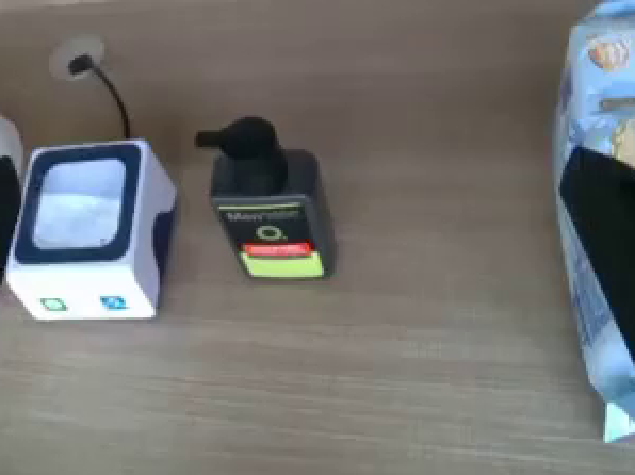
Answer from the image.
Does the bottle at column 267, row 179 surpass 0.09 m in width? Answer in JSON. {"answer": false}
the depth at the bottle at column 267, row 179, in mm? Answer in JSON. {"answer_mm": 396}
